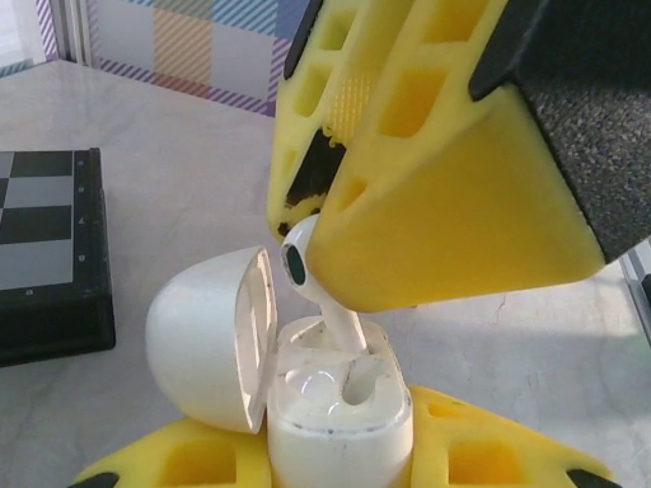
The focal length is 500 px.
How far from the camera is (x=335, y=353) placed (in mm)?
76

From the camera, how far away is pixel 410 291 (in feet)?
0.24

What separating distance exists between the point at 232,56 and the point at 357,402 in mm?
685

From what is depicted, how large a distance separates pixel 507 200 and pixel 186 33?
0.71m

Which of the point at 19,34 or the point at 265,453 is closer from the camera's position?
the point at 265,453

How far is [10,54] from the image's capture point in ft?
2.08

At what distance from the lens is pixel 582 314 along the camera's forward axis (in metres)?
0.40

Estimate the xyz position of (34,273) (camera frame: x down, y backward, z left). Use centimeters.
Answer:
(1.7, -28.2, 16.3)

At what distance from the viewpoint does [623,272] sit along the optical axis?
18.08 inches

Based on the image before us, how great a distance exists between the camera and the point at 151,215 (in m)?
0.41

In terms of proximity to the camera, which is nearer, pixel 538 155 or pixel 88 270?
pixel 538 155

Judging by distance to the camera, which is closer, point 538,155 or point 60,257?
point 538,155

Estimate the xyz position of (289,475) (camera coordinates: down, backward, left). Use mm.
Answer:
(29, -62, 4)

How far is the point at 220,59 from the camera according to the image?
68.6 centimetres

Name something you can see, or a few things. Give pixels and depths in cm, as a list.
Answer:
- open charging case [341,433]: 6.0 cm

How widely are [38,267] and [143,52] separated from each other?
524 millimetres

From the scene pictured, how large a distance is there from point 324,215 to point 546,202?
0.099 feet

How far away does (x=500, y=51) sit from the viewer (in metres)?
0.05
